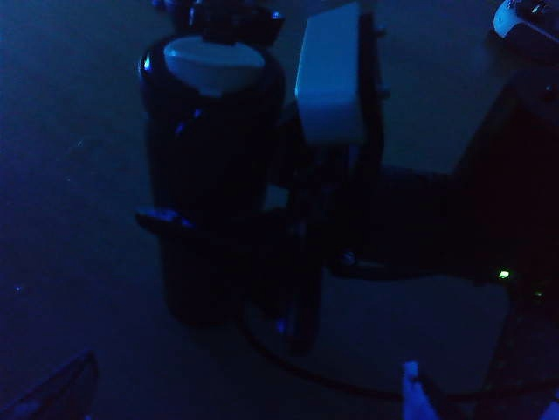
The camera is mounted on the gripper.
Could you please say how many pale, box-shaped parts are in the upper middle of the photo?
Just one
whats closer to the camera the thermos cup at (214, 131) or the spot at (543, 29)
The thermos cup at (214, 131) is the nearer one.
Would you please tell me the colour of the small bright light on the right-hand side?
Green
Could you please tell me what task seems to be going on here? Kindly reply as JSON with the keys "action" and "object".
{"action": "grasping or handling", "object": "dark cylindrical container"}
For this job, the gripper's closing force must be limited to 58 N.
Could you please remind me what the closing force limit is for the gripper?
The gripper's closing force is limited to 58 N.
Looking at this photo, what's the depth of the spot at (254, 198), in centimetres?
The spot at (254, 198) sits about 20.1 cm away.
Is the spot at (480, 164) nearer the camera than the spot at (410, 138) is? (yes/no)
Yes
